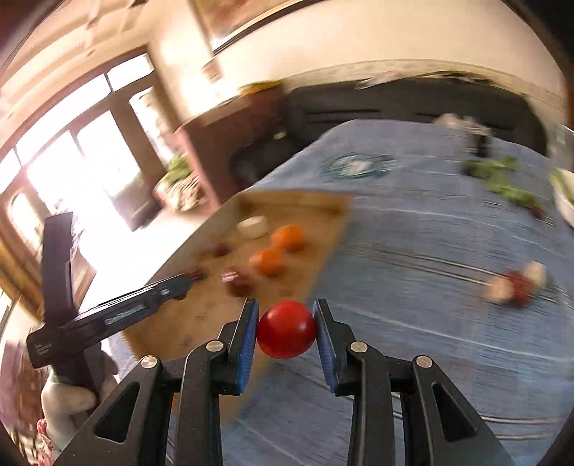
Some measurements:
Input: Set the gripper width for the small orange at pixel column 290, row 237: how wide is it, in centimetres?
Output: Approximately 4.2 cm
Input: How far is the blue cloth at pixel column 427, row 235 located from the red tomato at pixel column 286, row 329, in centimetres?
Output: Approximately 22.8 cm
Input: Which of the two, the red tomato at pixel column 286, row 329 or the blue cloth at pixel column 427, row 235, is further from the camera?
Output: The blue cloth
